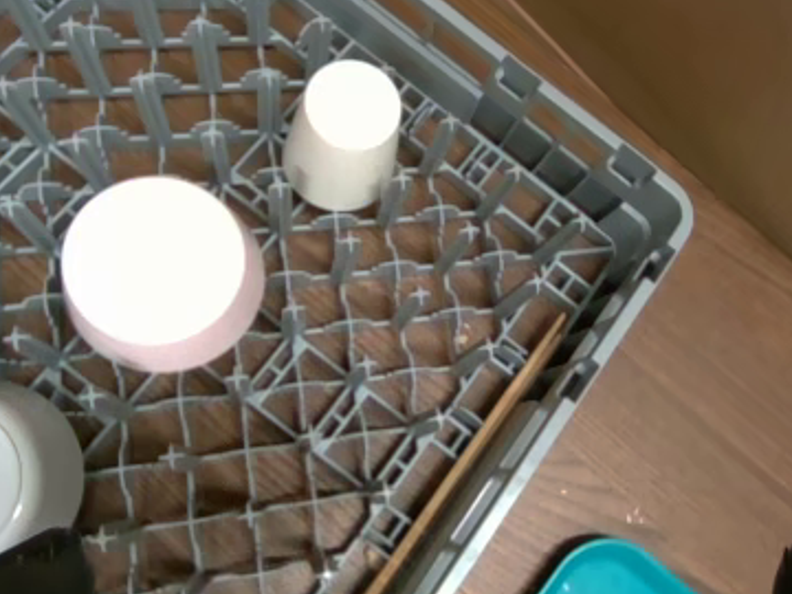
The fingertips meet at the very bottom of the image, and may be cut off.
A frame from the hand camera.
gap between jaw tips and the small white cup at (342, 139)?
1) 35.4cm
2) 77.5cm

1

